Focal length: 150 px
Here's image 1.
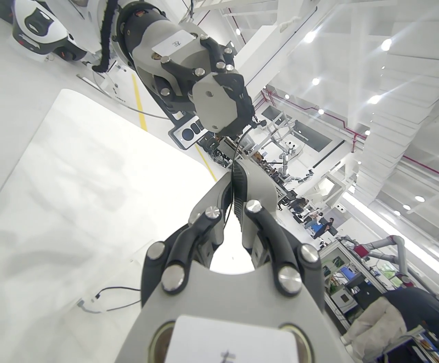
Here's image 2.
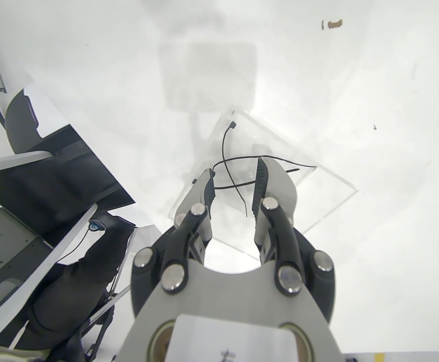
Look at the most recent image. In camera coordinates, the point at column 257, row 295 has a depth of 5.3 centimeters.
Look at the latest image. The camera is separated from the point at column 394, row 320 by 23.1 centimeters.
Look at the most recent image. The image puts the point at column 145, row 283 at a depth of 6.1 centimeters.
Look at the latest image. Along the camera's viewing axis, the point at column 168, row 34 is 10.1 centimeters out.
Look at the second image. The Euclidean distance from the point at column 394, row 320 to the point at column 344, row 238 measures 21.0 centimeters.
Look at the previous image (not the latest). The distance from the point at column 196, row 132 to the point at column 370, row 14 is 504.4 centimeters.
